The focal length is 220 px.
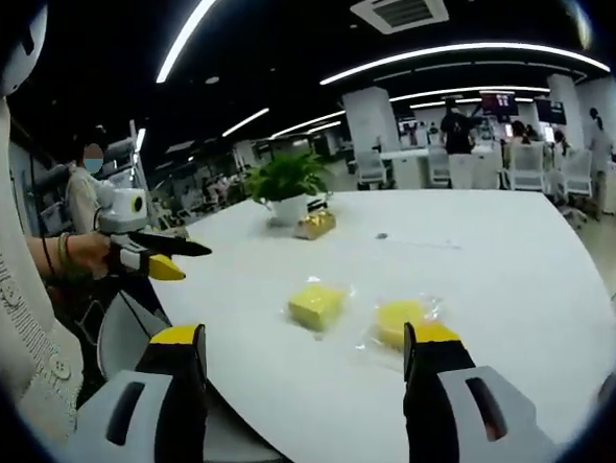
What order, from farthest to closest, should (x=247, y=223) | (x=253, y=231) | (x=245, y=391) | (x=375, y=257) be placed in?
(x=247, y=223) > (x=253, y=231) > (x=375, y=257) > (x=245, y=391)

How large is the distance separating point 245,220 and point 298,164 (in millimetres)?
612

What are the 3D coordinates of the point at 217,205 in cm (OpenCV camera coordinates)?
(-224.6, -64.9, 515.5)

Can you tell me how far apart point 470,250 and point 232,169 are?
563.5 centimetres

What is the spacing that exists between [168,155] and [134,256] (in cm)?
577.5

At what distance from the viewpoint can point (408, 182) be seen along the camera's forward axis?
9.819ft

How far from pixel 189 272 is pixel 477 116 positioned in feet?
19.85

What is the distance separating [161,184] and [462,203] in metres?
5.84

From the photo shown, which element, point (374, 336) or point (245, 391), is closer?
point (245, 391)

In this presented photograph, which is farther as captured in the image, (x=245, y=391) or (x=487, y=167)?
(x=487, y=167)

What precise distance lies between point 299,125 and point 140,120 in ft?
12.48

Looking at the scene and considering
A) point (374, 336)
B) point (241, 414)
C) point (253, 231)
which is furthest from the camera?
point (253, 231)

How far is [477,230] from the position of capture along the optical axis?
1.719ft

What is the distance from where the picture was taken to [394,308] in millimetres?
321

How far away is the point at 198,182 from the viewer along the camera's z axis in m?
5.03

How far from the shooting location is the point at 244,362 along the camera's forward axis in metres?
0.33

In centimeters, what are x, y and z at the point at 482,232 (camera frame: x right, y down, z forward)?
(51.8, 0.4, 50.3)

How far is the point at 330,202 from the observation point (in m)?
1.25

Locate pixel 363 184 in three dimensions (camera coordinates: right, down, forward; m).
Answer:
(0.939, -0.788, 3.571)

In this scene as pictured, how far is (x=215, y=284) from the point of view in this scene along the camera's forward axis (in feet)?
2.06

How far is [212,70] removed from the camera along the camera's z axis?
2647mm

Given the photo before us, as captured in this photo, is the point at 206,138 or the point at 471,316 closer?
the point at 471,316

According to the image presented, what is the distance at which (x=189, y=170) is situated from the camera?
4874mm
